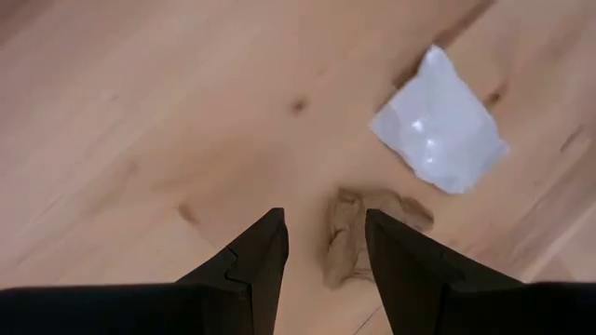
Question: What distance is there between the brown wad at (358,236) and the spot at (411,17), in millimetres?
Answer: 148 mm

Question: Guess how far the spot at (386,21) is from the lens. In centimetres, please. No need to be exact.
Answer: 20 cm

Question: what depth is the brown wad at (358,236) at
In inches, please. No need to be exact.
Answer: 7 in

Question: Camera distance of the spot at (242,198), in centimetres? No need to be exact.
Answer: 18 cm

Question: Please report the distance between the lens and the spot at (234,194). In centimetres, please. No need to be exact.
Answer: 18 cm

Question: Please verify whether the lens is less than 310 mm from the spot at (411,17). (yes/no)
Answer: Yes

